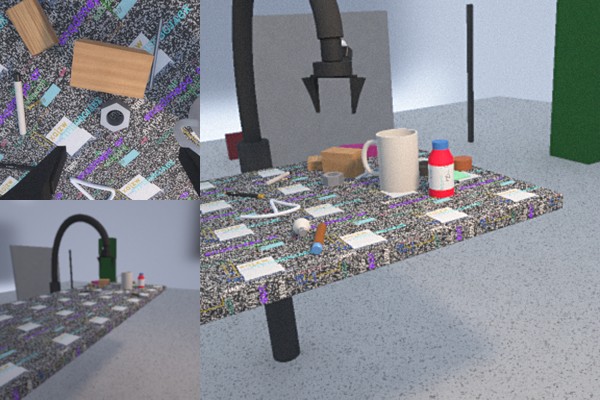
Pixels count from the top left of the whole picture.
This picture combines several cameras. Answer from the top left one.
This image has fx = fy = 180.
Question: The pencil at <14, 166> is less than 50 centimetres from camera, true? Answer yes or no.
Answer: yes

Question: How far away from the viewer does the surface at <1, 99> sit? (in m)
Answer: 0.270 metres

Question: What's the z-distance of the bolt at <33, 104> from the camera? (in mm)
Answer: 264 millimetres

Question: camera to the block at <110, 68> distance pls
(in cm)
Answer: 18.7 centimetres

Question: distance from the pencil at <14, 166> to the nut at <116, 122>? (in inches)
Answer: 7.4 inches

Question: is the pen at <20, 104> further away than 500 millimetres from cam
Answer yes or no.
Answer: no

